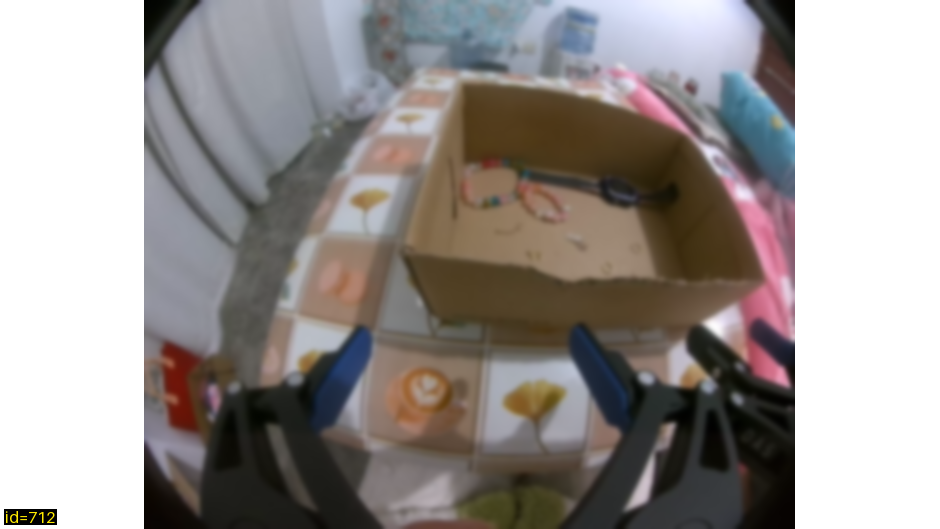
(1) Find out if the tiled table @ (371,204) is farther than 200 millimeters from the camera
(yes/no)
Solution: yes
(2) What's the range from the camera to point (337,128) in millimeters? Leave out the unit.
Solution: 1244
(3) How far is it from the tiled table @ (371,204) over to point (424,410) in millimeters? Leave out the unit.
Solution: 230
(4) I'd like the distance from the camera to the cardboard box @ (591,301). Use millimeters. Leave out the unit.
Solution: 134
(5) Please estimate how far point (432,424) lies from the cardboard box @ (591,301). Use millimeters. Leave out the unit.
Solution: 152
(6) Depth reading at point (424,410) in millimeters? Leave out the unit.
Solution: 172
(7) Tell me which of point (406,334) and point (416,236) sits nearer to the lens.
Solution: point (416,236)
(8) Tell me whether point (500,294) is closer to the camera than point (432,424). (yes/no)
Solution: yes
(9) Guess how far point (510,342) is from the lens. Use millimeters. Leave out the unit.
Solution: 200
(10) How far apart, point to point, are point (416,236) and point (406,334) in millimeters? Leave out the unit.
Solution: 115
